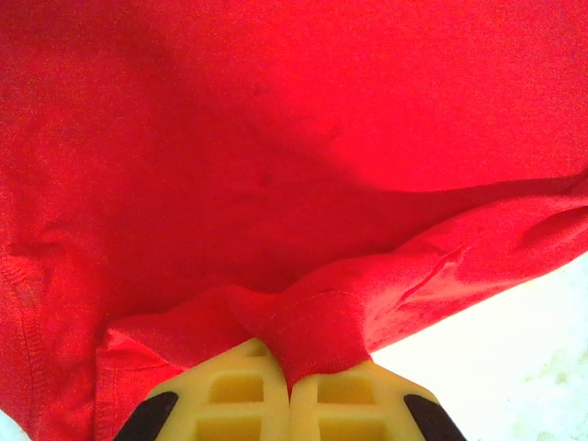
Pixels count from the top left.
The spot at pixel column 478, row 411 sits 36.2cm from the camera.
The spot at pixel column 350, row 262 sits 25.9cm from the camera.
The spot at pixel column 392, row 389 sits 6.6cm from the camera.
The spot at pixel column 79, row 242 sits 19.7cm from the camera.
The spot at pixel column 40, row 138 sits 18.3cm from the camera.
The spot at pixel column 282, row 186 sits 23.9cm from the camera.
